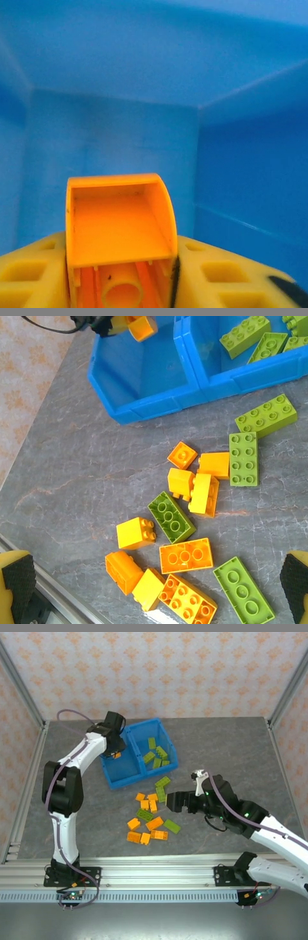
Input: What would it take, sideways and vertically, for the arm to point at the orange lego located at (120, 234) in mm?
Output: 0 left / 14 up
